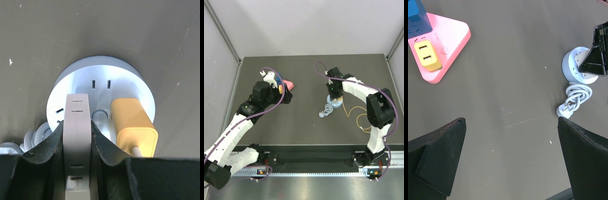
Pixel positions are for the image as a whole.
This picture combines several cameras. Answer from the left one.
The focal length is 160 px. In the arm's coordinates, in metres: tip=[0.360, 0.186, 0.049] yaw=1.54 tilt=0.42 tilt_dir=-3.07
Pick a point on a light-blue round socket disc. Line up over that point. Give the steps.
Light-blue round socket disc: pixel (70, 79)
Spot straight below the gripper: (80, 105)
Gap right in the picture ≈ -0.007 m
Gap up in the picture ≈ 0.040 m
Picture right, in the arm's axes = (cos(yaw), sin(yaw)) = (cos(1.54), sin(1.54)) = (0.031, 1.000)
Picture up, in the arm's axes = (-sin(yaw), cos(yaw)) = (-1.000, 0.031)
Move = gap right × picture right + gap up × picture up = -0.007 × (0.031, 1.000) + 0.040 × (-1.000, 0.031) = (-0.040, -0.006) m
Target = tip + move = (0.360, 0.186) + (-0.040, -0.006) = (0.320, 0.180) m
Distance to move = √((-0.040)² + (-0.006)²) = 0.040 m
Lined up to begin with (within 0.02 m)? 0.040 ≥ 0.02, so no
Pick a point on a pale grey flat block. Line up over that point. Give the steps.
Pale grey flat block: pixel (77, 106)
Spot straight below the gripper: (80, 105)
Gap right in the picture ≈ 0.001 m
Gap up in the picture ≈ 0.030 m
Picture right, in the arm's axes = (cos(yaw), sin(yaw)) = (cos(1.54), sin(1.54)) = (0.031, 1.000)
Picture up, in the arm's axes = (-sin(yaw), cos(yaw)) = (-1.000, 0.031)
Move = gap right × picture right + gap up × picture up = 0.001 × (0.031, 1.000) + 0.030 × (-1.000, 0.031) = (-0.030, 0.002) m
Target = tip + move = (0.360, 0.186) + (-0.030, 0.002) = (0.330, 0.188) m
Distance to move = √((-0.030)² + 0.002²) = 0.030 m
Lined up to begin with (within 0.02 m)? 0.030 ≥ 0.02, so no
